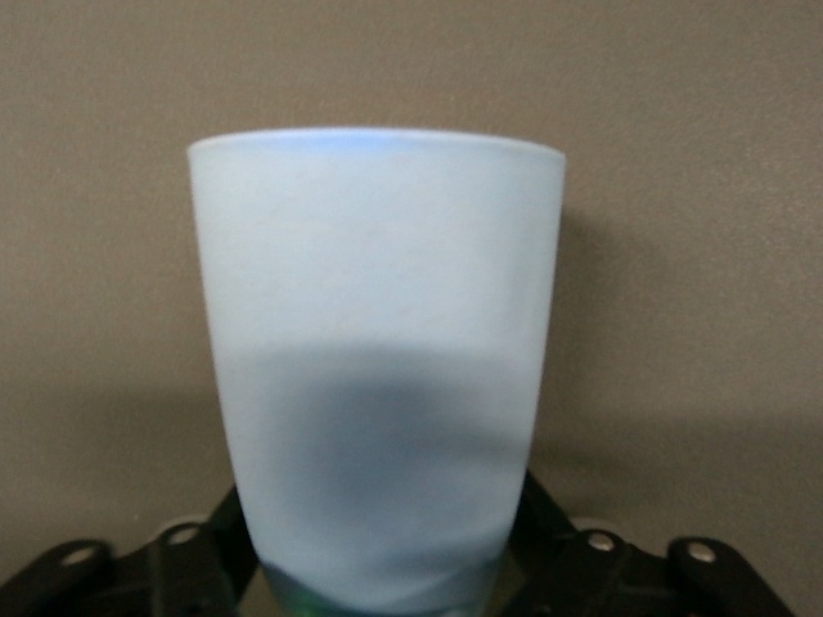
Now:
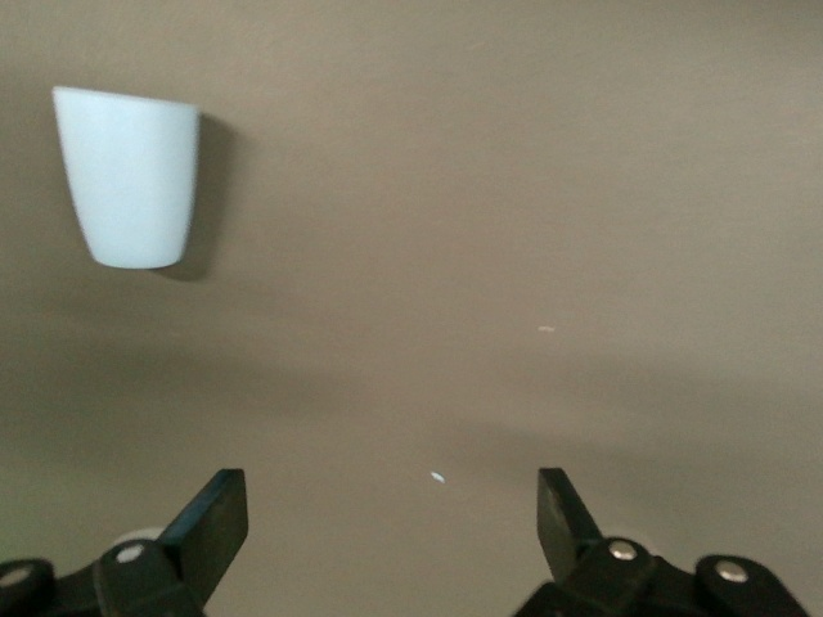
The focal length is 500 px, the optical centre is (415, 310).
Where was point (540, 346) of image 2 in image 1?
out of view
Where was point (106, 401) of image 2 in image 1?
out of view
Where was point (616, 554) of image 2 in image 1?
on the gripper
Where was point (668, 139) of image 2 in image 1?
out of view
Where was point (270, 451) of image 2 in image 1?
out of view
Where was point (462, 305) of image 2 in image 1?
out of view
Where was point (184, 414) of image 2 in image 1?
out of view
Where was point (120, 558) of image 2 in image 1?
on the gripper
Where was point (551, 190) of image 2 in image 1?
out of view
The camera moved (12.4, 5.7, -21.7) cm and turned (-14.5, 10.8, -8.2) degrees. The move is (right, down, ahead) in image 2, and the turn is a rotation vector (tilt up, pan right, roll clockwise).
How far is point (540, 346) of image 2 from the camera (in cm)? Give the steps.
Same point in image 1: out of view, so can't triangulate
Depth ~ 38.3 cm
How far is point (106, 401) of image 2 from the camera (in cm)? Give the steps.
Same point in image 1: out of view, so can't triangulate
Depth ~ 40.6 cm
